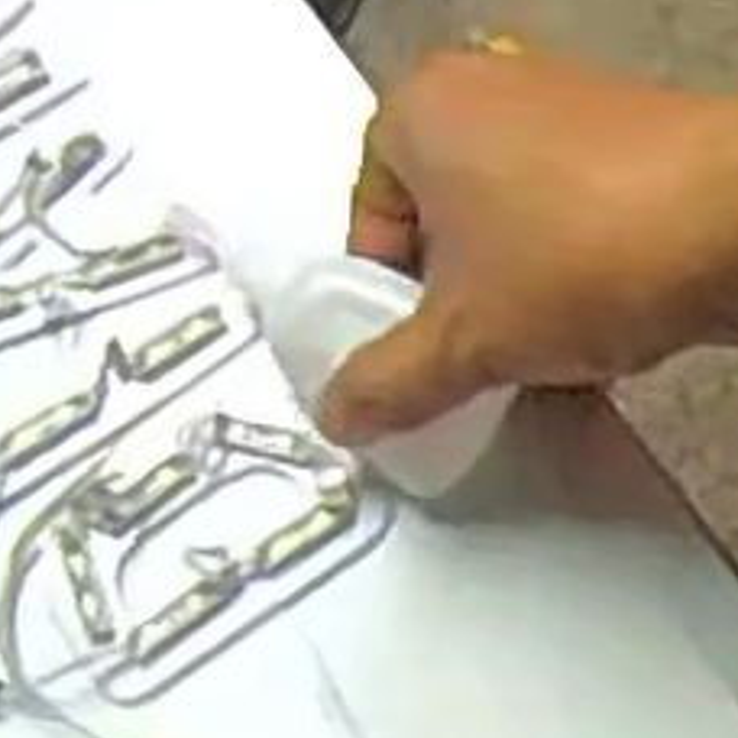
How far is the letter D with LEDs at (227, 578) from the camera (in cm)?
52.1
